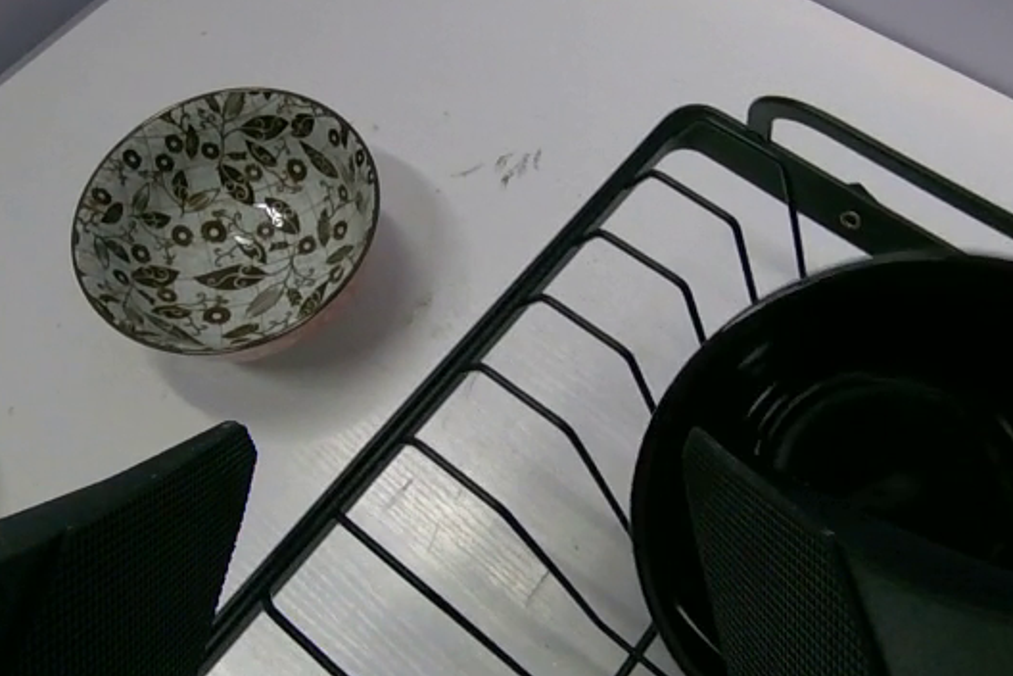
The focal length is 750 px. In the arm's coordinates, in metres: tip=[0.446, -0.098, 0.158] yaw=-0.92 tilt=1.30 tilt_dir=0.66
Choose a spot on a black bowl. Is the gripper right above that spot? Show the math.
Black bowl: at (925, 390)
Spot straight below the gripper: (483, 557)
Offset right in the image: about 0.105 m
Offset up in the image: about 0.019 m
Image right, in the arm's axes = (cos(yaw), sin(yaw)) = (cos(-0.92), sin(-0.92)) = (0.606, -0.796)
Image up, in the arm's axes = (-sin(yaw), cos(yaw)) = (0.796, 0.606)
Move = offset right * image right + offset up * image up = 0.105 * (0.606, -0.796) + 0.019 * (0.796, 0.606) = (0.079, -0.072) m
Goal = tip + move = (0.446, -0.098) + (0.079, -0.072) = (0.525, -0.170) m
Distance to move = sqrt(0.079^2 + (-0.072)^2) = 0.107 m
Lined up (within 0.02 m)? 0.107 >= 0.02, so no
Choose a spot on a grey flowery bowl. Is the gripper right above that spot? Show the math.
Grey flowery bowl: at (225, 221)
Spot straight below the gripper: (483, 557)
Offset right in the image: about -0.117 m
Offset up in the image: about 0.140 m
Image right, in the arm's axes = (cos(yaw), sin(yaw)) = (cos(-0.92), sin(-0.92)) = (0.606, -0.796)
Image up, in the arm's axes = (-sin(yaw), cos(yaw)) = (0.796, 0.606)
Move = offset right * image right + offset up * image up = -0.117 * (0.606, -0.796) + 0.140 * (0.796, 0.606) = (0.041, 0.178) m
Goal = tip + move = (0.446, -0.098) + (0.041, 0.178) = (0.487, 0.080) m
Distance to move = sqrt(0.041^2 + 0.178^2) = 0.183 m
Lined up (within 0.02 m)? 0.183 >= 0.02, so no
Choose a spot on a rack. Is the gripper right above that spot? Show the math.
Rack: at (818, 204)
Spot straight below the gripper: (483, 557)
Offset right in the image: about 0.092 m
Offset up in the image: about 0.075 m
Image right, in the arm's axes = (cos(yaw), sin(yaw)) = (cos(-0.92), sin(-0.92)) = (0.606, -0.796)
Image up, in the arm's axes = (-sin(yaw), cos(yaw)) = (0.796, 0.606)
Move = offset right * image right + offset up * image up = 0.092 * (0.606, -0.796) + 0.075 * (0.796, 0.606) = (0.115, -0.028) m
Goal = tip + move = (0.446, -0.098) + (0.115, -0.028) = (0.561, -0.126) m
Distance to move = sqrt(0.115^2 + (-0.028)^2) = 0.118 m
Lined up (within 0.02 m)? 0.118 >= 0.02, so no
